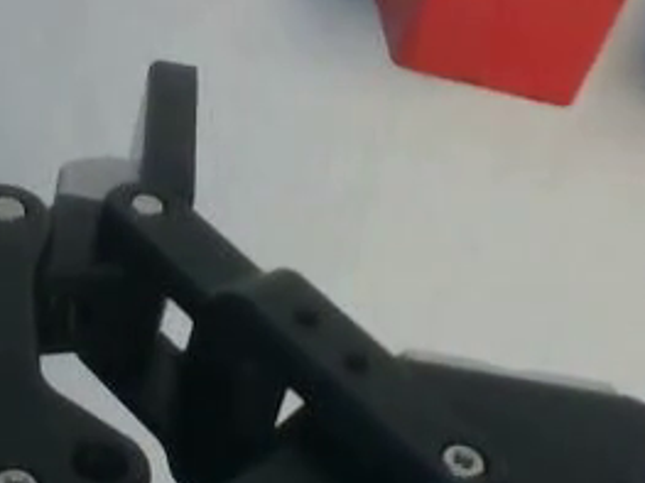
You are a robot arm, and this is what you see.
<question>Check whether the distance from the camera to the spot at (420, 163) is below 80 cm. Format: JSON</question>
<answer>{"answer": true}</answer>
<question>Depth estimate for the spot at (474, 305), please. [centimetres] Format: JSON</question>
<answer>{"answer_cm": 48.5}</answer>
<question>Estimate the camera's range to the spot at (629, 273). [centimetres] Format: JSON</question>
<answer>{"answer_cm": 48.3}</answer>
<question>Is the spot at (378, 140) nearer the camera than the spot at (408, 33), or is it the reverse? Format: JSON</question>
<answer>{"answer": "spot at (408, 33)"}</answer>
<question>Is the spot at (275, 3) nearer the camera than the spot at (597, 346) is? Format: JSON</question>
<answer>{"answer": true}</answer>
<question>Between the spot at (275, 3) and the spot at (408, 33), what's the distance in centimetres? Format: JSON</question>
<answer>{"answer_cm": 5.8}</answer>
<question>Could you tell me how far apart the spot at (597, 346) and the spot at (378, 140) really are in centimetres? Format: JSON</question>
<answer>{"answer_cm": 11.5}</answer>
